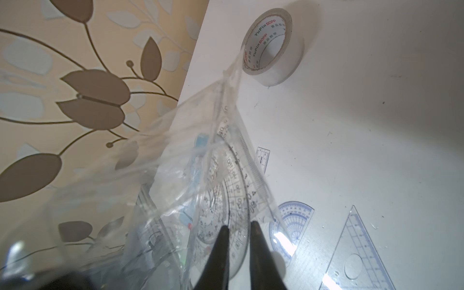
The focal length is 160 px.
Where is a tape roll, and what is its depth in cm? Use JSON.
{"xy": [273, 42], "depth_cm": 29.5}
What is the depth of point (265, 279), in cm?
6.0
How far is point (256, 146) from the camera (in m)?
0.291
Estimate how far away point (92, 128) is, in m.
0.458
